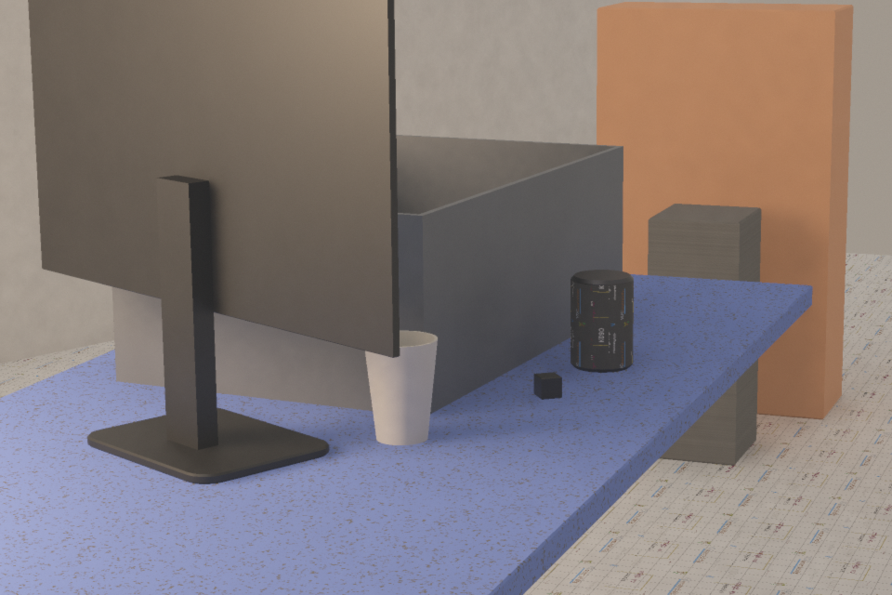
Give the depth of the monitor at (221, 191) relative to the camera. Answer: About 1.98 metres
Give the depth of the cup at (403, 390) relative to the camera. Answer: About 2.06 metres
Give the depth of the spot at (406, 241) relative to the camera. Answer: About 2.15 metres
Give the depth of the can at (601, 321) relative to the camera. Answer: About 2.35 metres
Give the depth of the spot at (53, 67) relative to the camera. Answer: About 2.18 metres
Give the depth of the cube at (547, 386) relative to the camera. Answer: About 2.25 metres
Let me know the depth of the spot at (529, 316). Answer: About 2.42 metres
